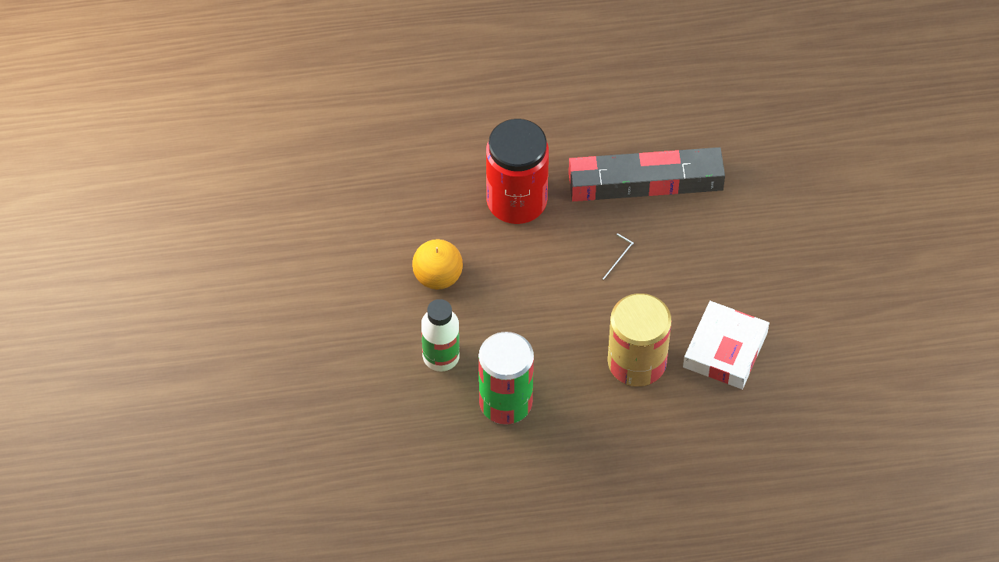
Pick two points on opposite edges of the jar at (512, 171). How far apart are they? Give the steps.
Actual size ≈ 7.7 cm
Edges: (486, 171), (547, 171)
Size in pixels = 547 - 486 = 61 px
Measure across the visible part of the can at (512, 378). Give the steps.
Actual size ≈ 6.4 cm
Edges: (479, 378), (532, 378)
Size in pixels = 532 - 479 = 53 px
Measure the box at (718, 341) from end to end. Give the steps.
Actual size ≈ 8.2 cm
Edges: (695, 333), (757, 356)
Size in pixels = √((757 - 695)² + (356 - 333)²) = 66 px
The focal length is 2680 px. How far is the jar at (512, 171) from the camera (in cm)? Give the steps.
Distance from the camera = focal length · actual size / size in pixels = 2680 · 7.7 / 61 = 338.3 cm
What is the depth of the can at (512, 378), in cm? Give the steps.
Distance from the camera = focal length · actual size / size in pixels = 2680 · 6.4 / 53 = 323.6 cm
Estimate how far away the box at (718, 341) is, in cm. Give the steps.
Distance from the camera = focal length · actual size / size in pixels = 2680 · 8.2 / 66 = 333.0 cm
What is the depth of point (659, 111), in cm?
355.9
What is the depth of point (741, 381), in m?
3.323
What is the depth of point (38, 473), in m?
3.278
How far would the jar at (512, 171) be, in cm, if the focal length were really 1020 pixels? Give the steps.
Distance from the camera = focal length · actual size / size in pixels = 1020 · 7.7 / 61 = 128.8 cm
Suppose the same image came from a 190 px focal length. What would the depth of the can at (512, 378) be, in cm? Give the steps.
Distance from the camera = focal length · actual size / size in pixels = 190 · 6.4 / 53 = 22.9 cm
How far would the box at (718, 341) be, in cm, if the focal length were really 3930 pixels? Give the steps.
Distance from the camera = focal length · actual size / size in pixels = 3930 · 8.2 / 66 = 488.3 cm
